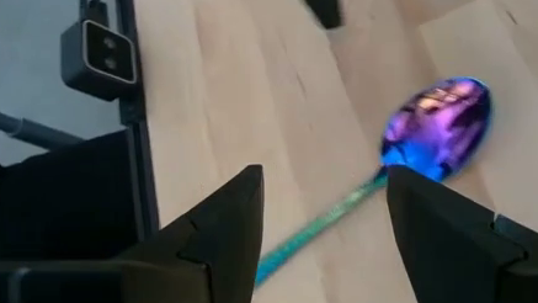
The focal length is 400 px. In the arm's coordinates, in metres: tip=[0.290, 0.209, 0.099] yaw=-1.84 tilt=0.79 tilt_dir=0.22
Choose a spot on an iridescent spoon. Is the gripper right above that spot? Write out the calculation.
Iridescent spoon: pixel (437, 126)
Spot straight below the gripper: (408, 208)
Offset right in the image ≈ 0.021 m
Offset up in the image ≈ 0.035 m
Image right, in the arm's axes = (cos(yaw), sin(yaw)) = (cos(-1.84), sin(-1.84)) = (-0.266, -0.964)
Image up, in the arm's axes = (-sin(yaw), cos(yaw)) = (0.964, -0.266)
Move = offset right * image right + offset up * image up = 0.021 * (-0.266, -0.964) + 0.035 * (0.964, -0.266) = (0.028, -0.030) m
Target = tip + move = (0.290, 0.209) + (0.028, -0.030) = (0.318, 0.179) m
Distance to move = sqrt(0.028^2 + (-0.030)^2) = 0.041 m
Lined up (within 0.02 m)? 0.041 >= 0.02, so no
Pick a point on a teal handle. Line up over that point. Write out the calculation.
Teal handle: pixel (276, 258)
Spot straight below the gripper: (408, 208)
Offset right in the image ≈ -0.075 m
Offset up in the image ≈ -0.025 m
Image right, in the arm's axes = (cos(yaw), sin(yaw)) = (cos(-1.84), sin(-1.84)) = (-0.266, -0.964)
Image up, in the arm's axes = (-sin(yaw), cos(yaw)) = (0.964, -0.266)
Move = offset right * image right + offset up * image up = -0.075 * (-0.266, -0.964) + (-0.025) * (0.964, -0.266) = (-0.004, 0.079) m
Target = tip + move = (0.290, 0.209) + (-0.004, 0.079) = (0.286, 0.288) m
Distance to move = sqrt((-0.004)^2 + 0.079^2) = 0.079 m
Lined up before moving (within 0.02 m)? 0.079 >= 0.02, so no
